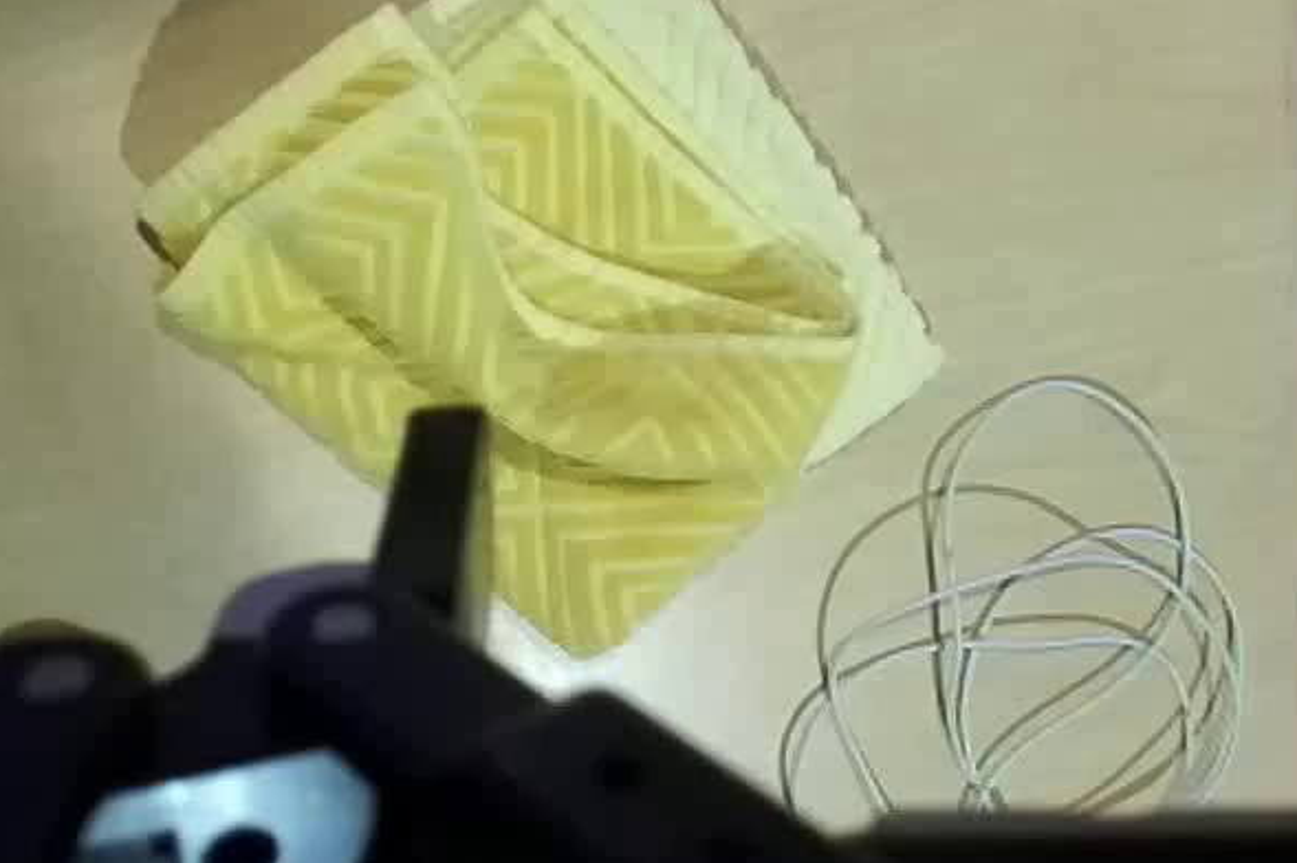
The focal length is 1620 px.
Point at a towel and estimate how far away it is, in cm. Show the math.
Location: (520, 219)
Edge pixels: (343, 33), (731, 543)
Size in the image = sqrt((731 - 343)^2 + (543 - 33)^2) = 641 px
True size: about 21.1 cm
Depth = focal length * true size / size in the image = 1620 * 21.1 / 641 = 53.3 cm
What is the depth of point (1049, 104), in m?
0.584
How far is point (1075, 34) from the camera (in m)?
0.579
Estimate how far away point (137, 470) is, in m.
0.548
